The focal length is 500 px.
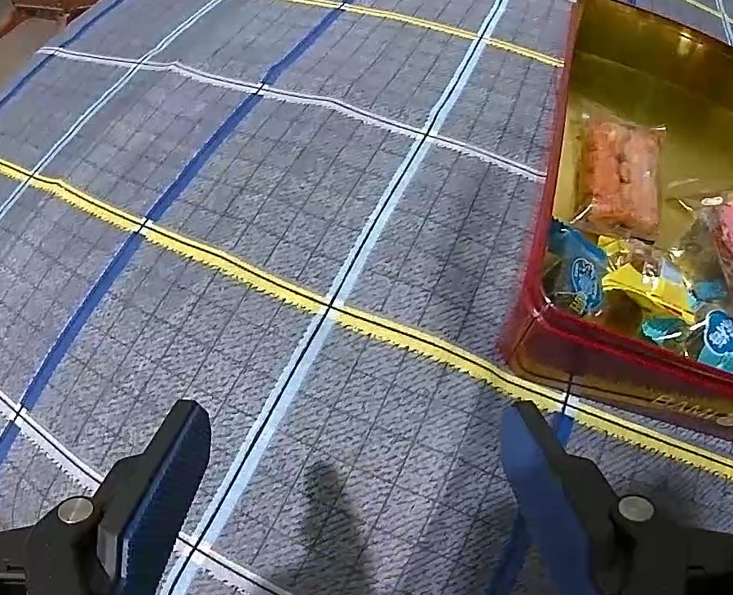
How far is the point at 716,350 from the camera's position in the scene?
0.161 meters

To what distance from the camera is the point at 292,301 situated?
0.207 metres

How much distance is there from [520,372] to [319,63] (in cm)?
21.5

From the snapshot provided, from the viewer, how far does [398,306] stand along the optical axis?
0.665 feet

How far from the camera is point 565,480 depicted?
0.083 m

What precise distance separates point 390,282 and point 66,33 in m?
0.361

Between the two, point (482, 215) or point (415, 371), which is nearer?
point (415, 371)

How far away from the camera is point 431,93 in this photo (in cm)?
26.7

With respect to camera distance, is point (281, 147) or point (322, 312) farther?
point (281, 147)

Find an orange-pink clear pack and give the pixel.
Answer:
(616, 168)

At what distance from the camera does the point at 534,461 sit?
0.094 m

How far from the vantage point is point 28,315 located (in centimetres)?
20.4

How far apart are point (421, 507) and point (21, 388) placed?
7.06 inches

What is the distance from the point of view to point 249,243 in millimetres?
219

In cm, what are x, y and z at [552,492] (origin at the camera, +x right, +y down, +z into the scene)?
(3.5, 3.6, 8.4)

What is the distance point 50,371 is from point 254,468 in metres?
0.105

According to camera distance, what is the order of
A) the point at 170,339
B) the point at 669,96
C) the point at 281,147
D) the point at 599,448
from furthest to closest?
the point at 669,96
the point at 281,147
the point at 170,339
the point at 599,448

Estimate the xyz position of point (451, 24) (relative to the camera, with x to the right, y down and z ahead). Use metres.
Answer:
(0.059, -0.185, 0.303)
